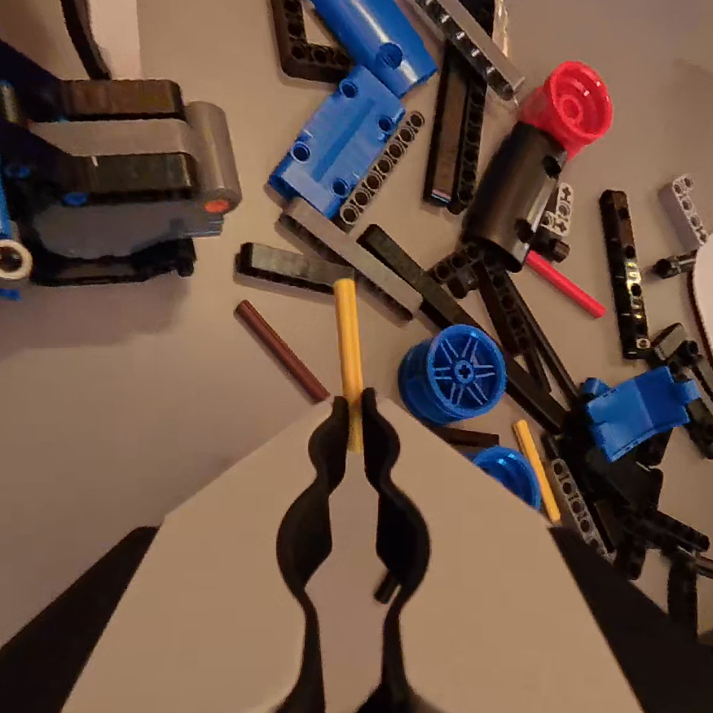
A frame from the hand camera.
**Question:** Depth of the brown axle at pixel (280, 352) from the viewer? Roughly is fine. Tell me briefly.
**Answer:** Maybe 0.21 metres.

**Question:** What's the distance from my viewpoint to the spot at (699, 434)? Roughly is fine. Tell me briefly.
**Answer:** 0.28 metres or so.

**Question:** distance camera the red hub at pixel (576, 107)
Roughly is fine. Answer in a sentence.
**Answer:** It's 0.28 metres away.

